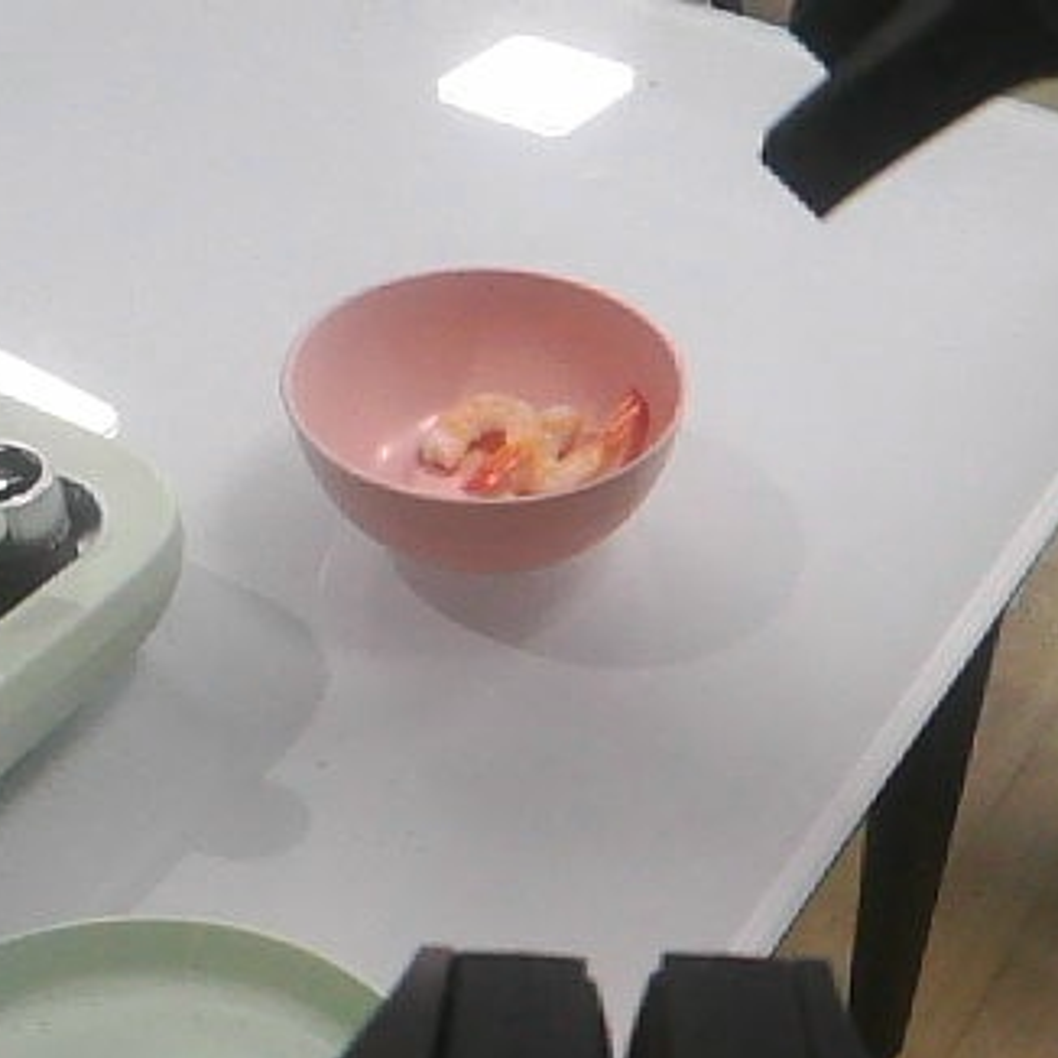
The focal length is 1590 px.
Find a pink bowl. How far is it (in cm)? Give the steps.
Pixel: (404, 348)
Edge pixels: (293, 420), (676, 420)
Apparent size = 676 - 293 = 383 px
True size ≈ 12.9 cm
Distance from the camera = focal length * true size / apparent size = 1590 * 12.9 / 383 = 53.6 cm
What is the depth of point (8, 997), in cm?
41.0
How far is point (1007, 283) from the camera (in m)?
0.701
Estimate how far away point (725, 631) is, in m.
0.539
